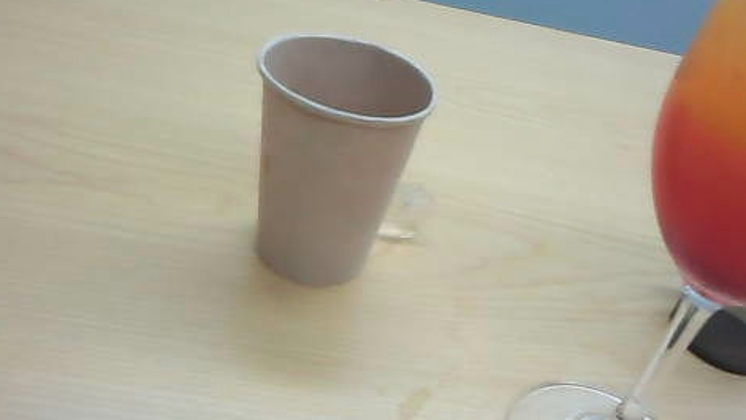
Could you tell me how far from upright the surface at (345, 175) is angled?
10 deg
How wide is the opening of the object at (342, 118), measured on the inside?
6.6 cm
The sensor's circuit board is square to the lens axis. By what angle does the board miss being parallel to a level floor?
56 deg
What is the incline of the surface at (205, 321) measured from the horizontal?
0 deg
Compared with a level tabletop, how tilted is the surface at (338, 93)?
75 deg
